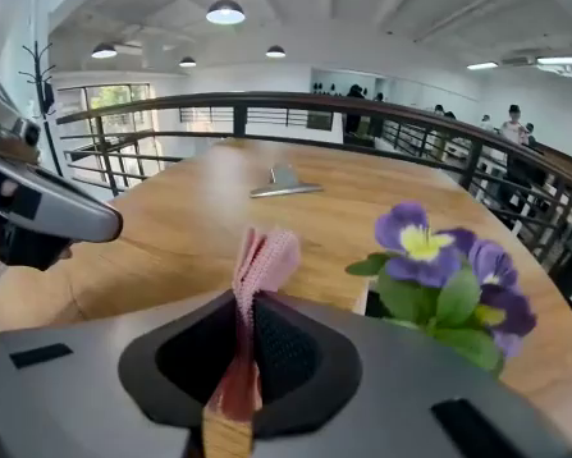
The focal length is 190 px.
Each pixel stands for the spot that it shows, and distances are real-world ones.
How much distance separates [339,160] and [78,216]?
69.3 centimetres

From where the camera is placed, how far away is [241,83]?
4.456m

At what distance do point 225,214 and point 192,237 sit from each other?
0.077 m

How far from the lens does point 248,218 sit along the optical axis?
320 millimetres

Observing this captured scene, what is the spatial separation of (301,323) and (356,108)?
89.4 cm

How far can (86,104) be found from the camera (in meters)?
2.352

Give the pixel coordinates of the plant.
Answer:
[439, 289]

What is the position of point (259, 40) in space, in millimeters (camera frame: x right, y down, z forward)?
(-470, -4784, 3561)

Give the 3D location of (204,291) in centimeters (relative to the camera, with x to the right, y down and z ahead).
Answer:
(-8.7, 7.0, 19.8)

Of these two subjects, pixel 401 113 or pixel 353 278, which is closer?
pixel 353 278

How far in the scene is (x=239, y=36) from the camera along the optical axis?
134.34 inches

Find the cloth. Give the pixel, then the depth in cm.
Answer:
(264, 256), 10.6 cm

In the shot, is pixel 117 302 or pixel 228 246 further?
pixel 228 246

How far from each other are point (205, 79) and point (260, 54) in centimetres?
176.2

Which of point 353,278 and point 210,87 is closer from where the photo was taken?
point 353,278

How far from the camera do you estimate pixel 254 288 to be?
0.102m

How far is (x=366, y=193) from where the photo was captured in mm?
453

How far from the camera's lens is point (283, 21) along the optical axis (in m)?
3.145

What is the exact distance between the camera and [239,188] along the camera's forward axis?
1.317 ft
